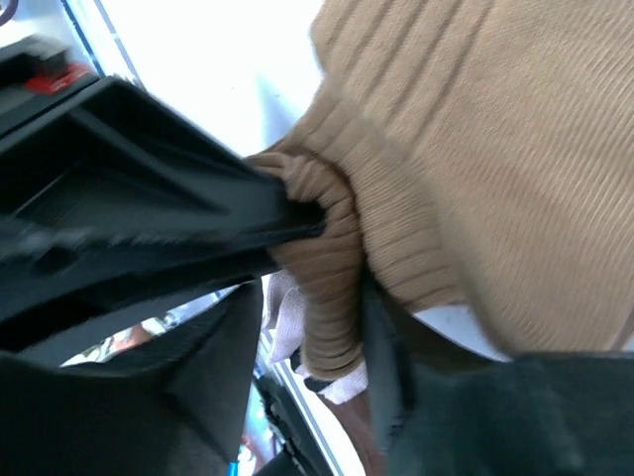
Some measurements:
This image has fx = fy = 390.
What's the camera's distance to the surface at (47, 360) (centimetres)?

10.4 centimetres

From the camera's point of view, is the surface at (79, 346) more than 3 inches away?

yep

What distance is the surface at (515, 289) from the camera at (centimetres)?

8.7 centimetres

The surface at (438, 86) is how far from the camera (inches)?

3.4 inches

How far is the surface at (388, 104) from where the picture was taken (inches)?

3.8 inches

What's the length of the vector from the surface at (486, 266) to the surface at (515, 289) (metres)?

0.008 metres

